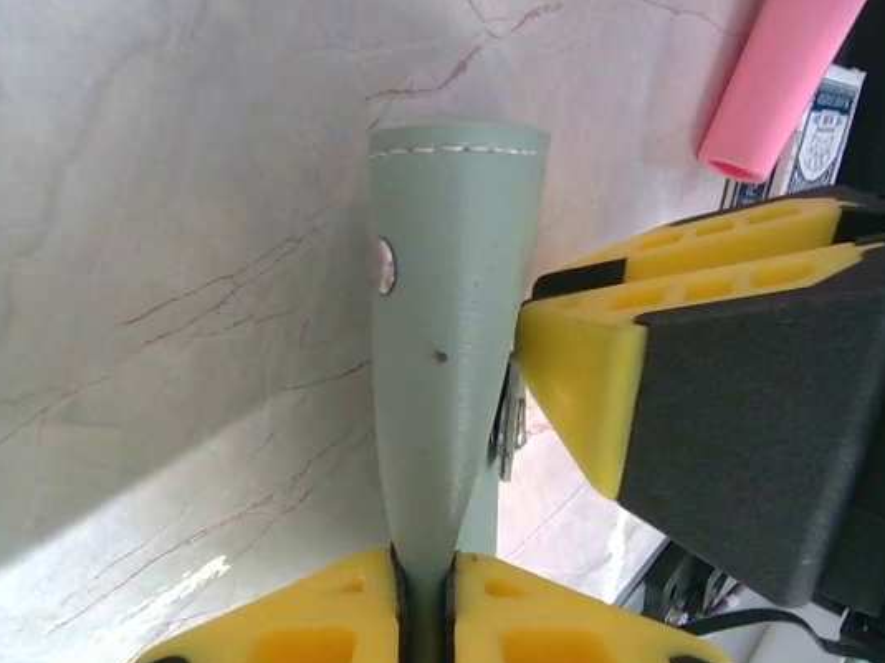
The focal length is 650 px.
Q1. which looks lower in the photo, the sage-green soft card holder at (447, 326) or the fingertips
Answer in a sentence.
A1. The fingertips are lower in the photo.

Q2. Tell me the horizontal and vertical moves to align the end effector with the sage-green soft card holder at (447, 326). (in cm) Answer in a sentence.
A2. Shift 0.2 cm to the right and 4.1 cm up.

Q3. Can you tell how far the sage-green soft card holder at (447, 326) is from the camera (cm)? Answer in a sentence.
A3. It's roughly 7.6 cm from the lens.

